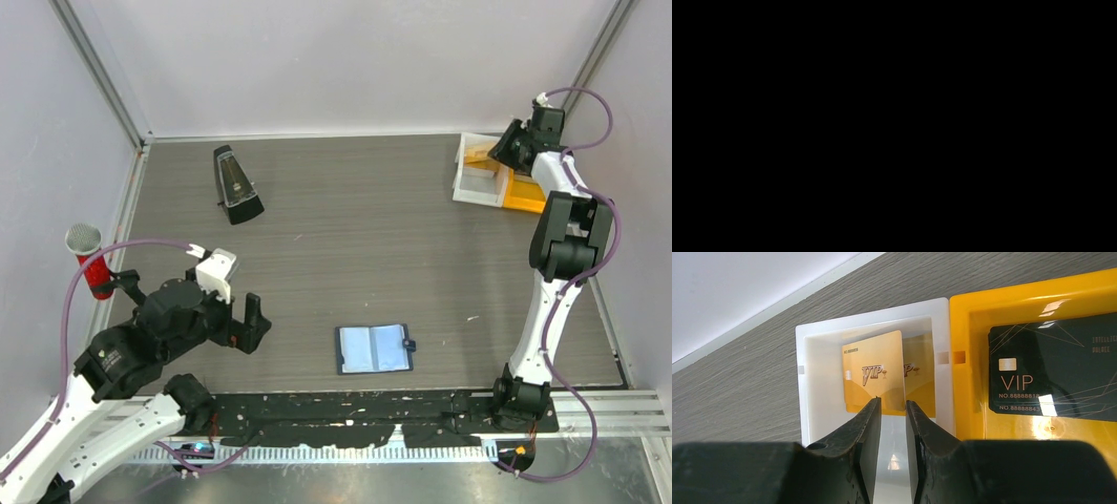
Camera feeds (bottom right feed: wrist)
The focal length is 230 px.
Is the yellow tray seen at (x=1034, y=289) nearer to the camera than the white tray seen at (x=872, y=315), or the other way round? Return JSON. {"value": "yellow tray"}
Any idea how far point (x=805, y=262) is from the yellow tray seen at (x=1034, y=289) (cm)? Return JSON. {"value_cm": 22.6}
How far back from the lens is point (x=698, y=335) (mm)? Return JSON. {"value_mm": 345}
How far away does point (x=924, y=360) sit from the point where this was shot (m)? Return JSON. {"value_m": 0.179}
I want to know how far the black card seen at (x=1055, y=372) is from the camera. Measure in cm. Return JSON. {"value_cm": 14.6}
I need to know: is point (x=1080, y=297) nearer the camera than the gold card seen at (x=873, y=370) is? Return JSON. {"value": true}
